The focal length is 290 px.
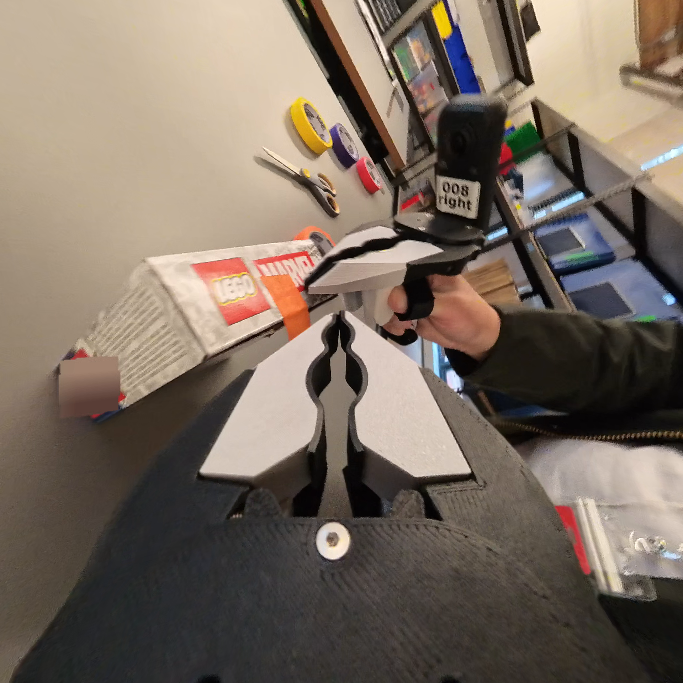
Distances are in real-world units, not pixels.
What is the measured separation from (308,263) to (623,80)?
559.5cm

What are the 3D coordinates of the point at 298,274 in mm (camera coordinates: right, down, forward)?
(-27, -42, 179)

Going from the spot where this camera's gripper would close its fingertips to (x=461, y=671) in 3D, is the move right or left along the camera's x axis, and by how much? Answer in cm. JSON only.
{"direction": "right", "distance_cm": 1.6}

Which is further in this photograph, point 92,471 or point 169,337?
point 92,471

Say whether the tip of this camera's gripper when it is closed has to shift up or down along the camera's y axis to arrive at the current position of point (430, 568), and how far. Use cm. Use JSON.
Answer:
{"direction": "down", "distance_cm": 5.1}

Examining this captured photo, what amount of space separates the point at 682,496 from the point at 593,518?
64 mm

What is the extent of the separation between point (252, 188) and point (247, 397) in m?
0.40

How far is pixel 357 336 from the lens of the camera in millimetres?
113

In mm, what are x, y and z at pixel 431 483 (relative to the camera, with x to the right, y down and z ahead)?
(20, 31, 63)

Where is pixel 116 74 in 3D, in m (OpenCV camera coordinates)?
(-0.222, -0.263, 0.282)

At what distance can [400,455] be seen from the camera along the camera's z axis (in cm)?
6.8

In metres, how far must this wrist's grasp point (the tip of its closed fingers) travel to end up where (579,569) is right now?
0.12

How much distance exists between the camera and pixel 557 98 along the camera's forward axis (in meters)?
3.63

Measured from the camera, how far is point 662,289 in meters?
1.84

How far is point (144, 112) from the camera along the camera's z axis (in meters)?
0.29

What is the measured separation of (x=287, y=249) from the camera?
0.18m

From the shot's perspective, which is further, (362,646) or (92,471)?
(92,471)

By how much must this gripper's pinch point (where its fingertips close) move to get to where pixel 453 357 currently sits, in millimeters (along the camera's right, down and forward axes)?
(124, 32, 163)

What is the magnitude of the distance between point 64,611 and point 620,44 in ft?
18.58

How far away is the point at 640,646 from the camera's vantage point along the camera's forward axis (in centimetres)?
18.4

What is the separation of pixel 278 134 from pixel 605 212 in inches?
122.07

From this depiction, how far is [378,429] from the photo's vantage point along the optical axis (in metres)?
0.07

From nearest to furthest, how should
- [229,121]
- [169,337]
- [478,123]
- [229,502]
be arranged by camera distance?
[229,502] < [169,337] < [478,123] < [229,121]

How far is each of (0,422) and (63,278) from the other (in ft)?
0.32

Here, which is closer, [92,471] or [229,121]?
[92,471]

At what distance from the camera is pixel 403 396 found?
8.5 centimetres

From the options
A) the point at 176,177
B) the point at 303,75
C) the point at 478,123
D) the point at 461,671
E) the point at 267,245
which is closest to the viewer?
the point at 461,671
